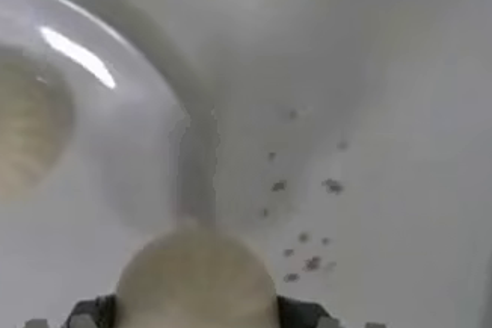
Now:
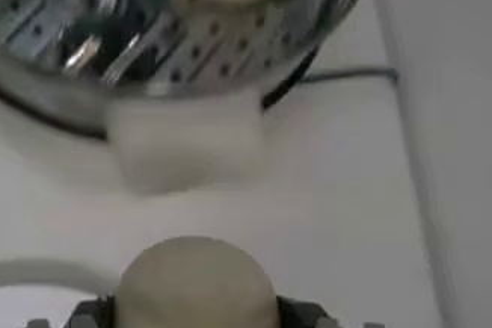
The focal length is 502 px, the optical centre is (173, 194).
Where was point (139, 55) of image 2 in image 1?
out of view
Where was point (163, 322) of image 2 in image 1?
moved
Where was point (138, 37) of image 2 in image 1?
out of view
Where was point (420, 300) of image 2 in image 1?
out of view
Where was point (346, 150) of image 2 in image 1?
out of view
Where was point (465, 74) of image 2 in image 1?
out of view
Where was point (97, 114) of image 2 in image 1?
out of view
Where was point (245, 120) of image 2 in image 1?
out of view
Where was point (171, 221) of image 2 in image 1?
out of view
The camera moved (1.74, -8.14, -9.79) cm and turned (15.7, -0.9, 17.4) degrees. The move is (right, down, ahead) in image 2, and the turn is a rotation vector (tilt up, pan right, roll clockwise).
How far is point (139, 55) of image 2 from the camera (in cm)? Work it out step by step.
Match in image 1: out of view, so can't triangulate
Depth ≈ 33.1 cm
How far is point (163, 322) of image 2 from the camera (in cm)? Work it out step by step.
Match in image 1: it moved, so can't triangulate
Depth ≈ 21.4 cm
